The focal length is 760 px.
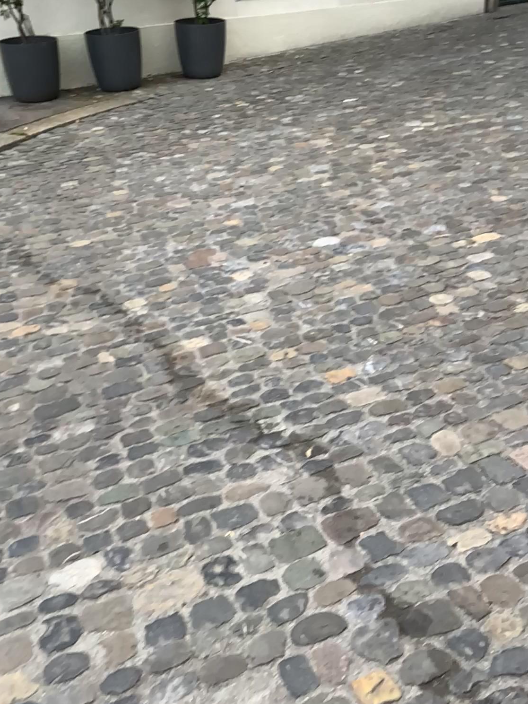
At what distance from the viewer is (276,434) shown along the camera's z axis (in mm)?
2376

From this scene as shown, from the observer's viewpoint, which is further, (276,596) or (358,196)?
(358,196)

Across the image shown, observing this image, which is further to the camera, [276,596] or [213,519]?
[213,519]

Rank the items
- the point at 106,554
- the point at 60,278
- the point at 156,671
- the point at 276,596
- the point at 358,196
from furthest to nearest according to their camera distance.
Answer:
the point at 358,196 > the point at 60,278 > the point at 106,554 > the point at 276,596 > the point at 156,671

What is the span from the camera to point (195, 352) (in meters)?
2.87

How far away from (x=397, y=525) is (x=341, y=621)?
33 centimetres

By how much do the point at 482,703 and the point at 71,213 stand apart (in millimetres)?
3592

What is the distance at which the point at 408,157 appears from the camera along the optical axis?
193 inches

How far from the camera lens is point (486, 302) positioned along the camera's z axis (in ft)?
9.79

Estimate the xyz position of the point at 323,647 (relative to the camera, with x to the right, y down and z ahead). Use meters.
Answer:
(0.13, 0.64, 1.69)

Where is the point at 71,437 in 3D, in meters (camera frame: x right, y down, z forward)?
(-0.62, 0.27, 2.47)

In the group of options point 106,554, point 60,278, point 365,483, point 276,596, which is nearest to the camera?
point 276,596

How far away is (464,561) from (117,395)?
1.34 meters

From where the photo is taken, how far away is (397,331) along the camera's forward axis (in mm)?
2864

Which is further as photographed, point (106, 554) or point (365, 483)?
point (365, 483)

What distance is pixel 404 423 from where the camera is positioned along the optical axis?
2.37 metres

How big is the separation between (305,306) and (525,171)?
2.12 m

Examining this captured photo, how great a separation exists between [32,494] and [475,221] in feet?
8.34

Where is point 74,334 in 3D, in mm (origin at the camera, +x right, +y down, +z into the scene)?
(-771, -72, 3099)

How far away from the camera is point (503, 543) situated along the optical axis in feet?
6.21

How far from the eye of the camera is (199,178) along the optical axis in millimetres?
4784

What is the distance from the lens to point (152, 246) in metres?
3.85

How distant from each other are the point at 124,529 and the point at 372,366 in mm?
1053
